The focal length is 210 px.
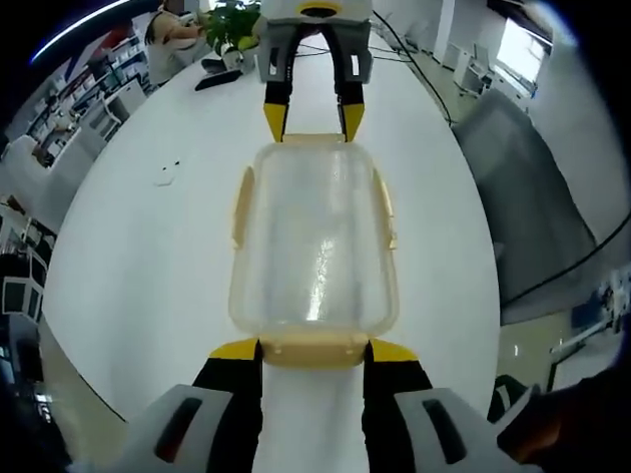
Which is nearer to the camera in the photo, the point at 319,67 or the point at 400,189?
the point at 400,189

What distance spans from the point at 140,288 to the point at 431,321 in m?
0.41

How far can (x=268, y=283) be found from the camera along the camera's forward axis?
0.19 metres

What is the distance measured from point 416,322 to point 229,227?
0.875ft

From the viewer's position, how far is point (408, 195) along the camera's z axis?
0.29 metres

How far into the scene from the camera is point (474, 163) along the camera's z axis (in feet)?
1.17

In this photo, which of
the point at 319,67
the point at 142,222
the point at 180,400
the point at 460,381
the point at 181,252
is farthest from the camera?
the point at 319,67

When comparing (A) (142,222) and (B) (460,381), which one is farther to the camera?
(A) (142,222)

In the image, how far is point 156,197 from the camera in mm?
311

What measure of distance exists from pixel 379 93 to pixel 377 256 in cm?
46.1

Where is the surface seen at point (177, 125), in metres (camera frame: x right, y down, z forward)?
(-0.365, -0.299, 0.421)

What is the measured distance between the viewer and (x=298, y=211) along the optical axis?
20.7cm

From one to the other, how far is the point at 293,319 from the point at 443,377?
0.20 metres

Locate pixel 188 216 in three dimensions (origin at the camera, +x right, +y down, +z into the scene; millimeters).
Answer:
(-196, -32, 287)

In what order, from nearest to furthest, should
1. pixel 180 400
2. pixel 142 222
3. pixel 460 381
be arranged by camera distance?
pixel 180 400 < pixel 460 381 < pixel 142 222

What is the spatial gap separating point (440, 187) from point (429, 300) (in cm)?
18.5

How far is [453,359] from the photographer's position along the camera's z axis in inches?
7.38

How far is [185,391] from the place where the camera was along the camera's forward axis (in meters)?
0.05

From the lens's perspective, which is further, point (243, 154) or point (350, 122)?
point (243, 154)

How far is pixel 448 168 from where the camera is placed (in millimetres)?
317

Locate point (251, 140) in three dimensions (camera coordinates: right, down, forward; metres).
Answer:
(-0.118, -0.178, 0.354)

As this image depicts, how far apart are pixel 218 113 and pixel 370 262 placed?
0.49 meters

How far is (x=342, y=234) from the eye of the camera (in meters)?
0.20
